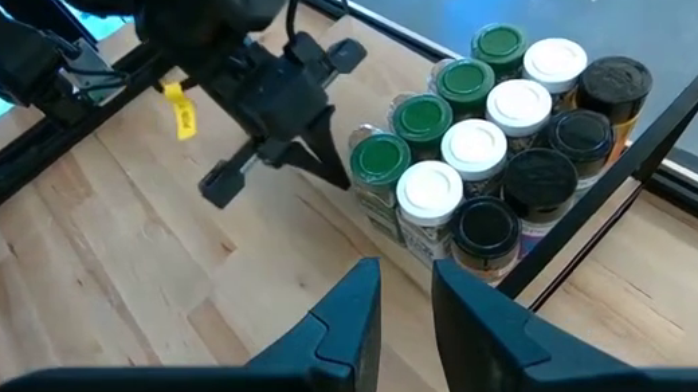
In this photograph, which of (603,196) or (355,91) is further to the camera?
(355,91)

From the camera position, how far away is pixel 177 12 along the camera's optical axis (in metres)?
0.289

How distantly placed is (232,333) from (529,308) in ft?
0.937

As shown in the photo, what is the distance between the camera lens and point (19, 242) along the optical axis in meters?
0.586

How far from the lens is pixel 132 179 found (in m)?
0.591

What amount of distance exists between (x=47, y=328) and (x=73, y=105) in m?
0.310

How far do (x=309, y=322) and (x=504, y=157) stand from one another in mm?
253

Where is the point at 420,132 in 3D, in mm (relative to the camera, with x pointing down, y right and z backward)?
(-47, 53, -318)

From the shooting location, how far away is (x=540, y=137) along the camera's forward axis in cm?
30.0

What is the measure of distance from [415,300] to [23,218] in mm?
550

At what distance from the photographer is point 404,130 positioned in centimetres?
32.2

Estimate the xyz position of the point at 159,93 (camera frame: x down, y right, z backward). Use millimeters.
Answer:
(-155, -286, -668)

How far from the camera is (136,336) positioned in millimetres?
469

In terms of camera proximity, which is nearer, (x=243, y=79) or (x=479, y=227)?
(x=479, y=227)

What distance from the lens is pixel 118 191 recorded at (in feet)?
1.924

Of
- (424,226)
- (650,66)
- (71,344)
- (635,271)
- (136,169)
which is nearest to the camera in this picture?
(424,226)

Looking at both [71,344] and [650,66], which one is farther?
[650,66]

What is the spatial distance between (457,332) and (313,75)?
264 mm

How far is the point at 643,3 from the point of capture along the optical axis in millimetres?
1521

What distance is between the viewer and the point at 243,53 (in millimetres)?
327

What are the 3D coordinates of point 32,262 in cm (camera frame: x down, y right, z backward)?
(8.4, -40.0, -56.2)

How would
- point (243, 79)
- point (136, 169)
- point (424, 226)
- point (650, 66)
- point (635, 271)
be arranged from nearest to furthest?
1. point (424, 226)
2. point (243, 79)
3. point (635, 271)
4. point (136, 169)
5. point (650, 66)

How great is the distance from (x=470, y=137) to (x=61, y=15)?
0.816 m
